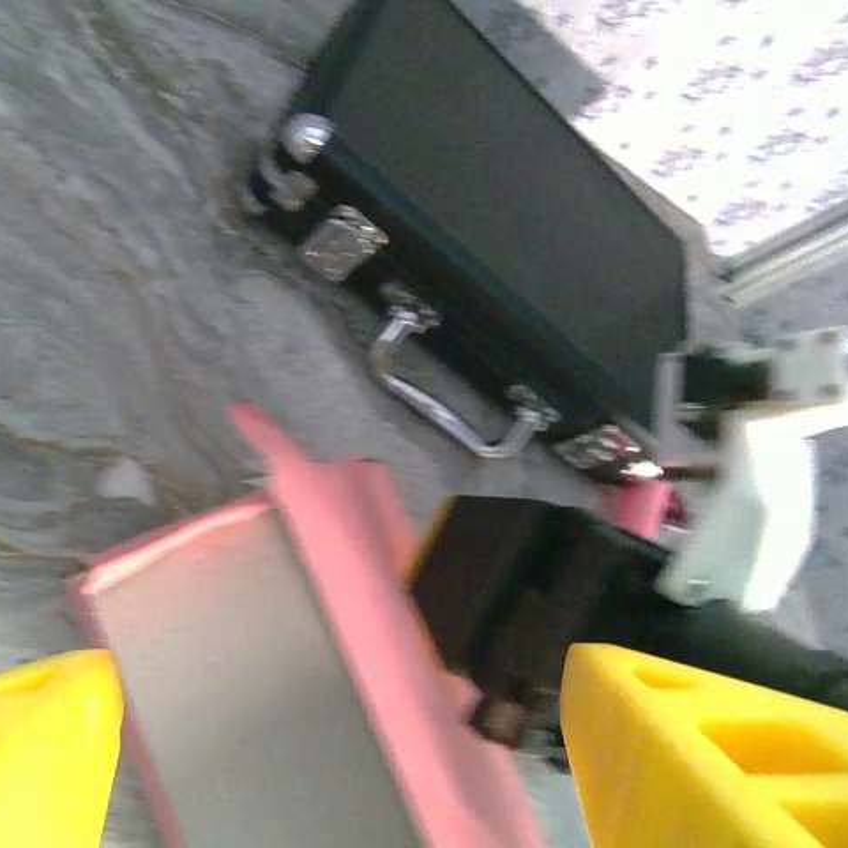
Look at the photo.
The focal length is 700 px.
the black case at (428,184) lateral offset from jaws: right: 0.044 meters
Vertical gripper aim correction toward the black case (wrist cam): up
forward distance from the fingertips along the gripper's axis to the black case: 0.290 meters
